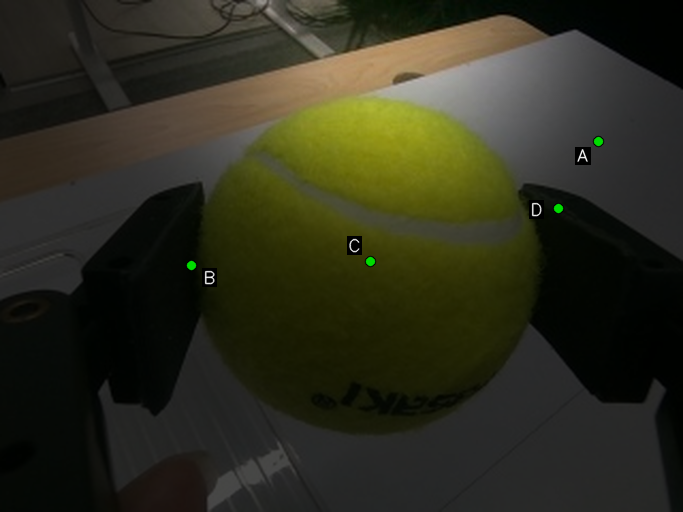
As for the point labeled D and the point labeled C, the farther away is the point labeled D.
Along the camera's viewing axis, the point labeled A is 17 inches out.
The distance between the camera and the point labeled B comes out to 4 inches.
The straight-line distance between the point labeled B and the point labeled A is 18 inches.
